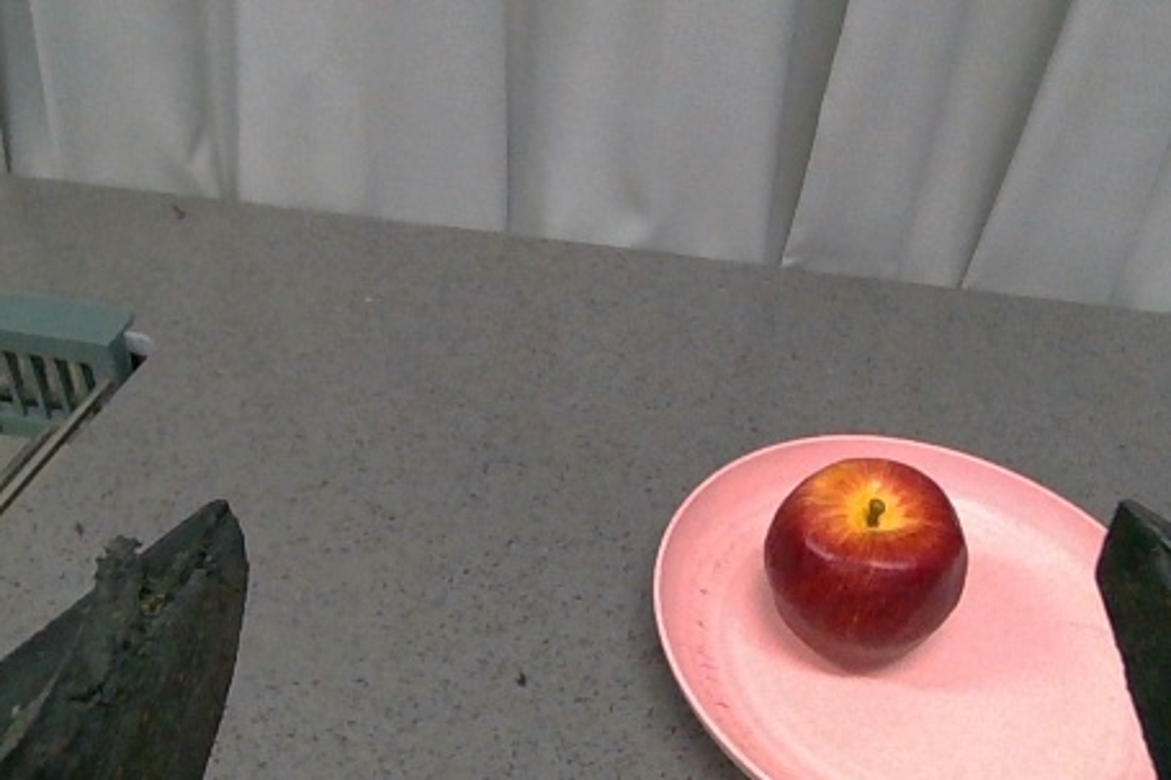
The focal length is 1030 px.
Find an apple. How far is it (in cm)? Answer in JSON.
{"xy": [863, 549], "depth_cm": 40.0}
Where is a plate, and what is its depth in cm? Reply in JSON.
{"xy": [989, 763], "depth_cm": 39.9}
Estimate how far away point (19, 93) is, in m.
0.80
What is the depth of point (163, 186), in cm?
80.5
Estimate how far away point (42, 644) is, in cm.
7.7
